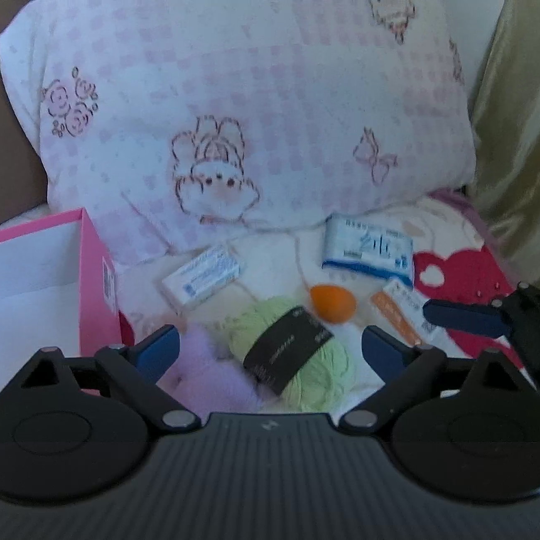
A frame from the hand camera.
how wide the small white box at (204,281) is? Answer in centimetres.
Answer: Best guess: 4.6 centimetres.
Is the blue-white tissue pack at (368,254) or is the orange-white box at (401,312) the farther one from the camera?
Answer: It's the blue-white tissue pack.
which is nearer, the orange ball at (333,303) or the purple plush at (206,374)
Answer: The purple plush is closer to the camera.
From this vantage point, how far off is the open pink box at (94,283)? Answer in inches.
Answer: It's 9.6 inches away.
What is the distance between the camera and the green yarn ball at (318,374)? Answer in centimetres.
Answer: Looks like 23.0 centimetres.
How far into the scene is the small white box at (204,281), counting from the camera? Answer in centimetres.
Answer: Roughly 33.1 centimetres from the viewpoint.
